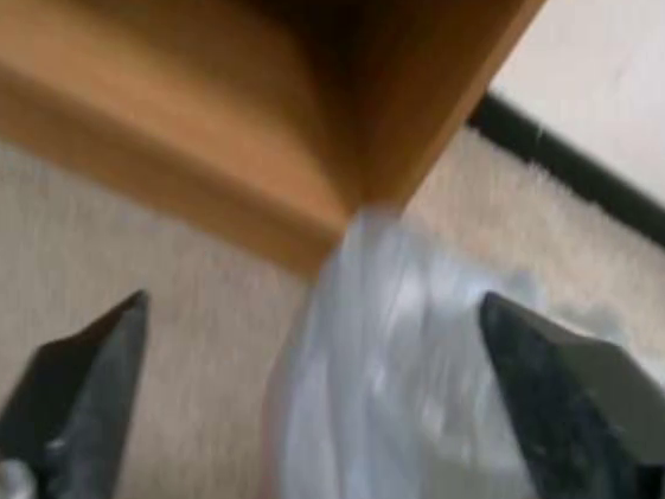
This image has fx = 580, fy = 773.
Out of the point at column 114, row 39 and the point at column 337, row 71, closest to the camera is the point at column 114, row 39.
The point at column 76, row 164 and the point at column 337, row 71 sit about 0.278 m from each other.
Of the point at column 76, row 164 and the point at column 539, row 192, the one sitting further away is the point at column 539, row 192.
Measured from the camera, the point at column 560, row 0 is 0.801 m away.
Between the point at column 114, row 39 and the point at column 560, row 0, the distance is 0.588 m.
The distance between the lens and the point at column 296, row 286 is 0.529 m.
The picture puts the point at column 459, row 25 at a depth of 0.463 m.
